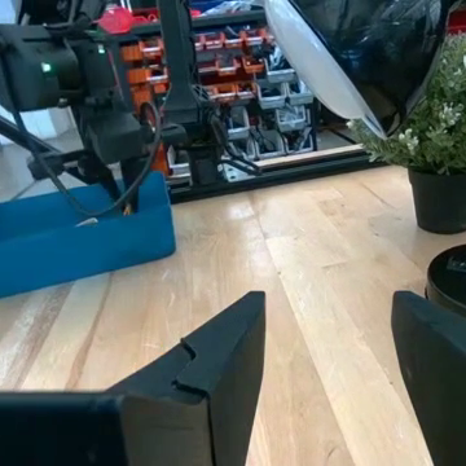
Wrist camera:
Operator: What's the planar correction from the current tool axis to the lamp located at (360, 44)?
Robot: Go 1.1 in right and 2.8 in up.
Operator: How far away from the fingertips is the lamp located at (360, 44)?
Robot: It's 6.4 in.
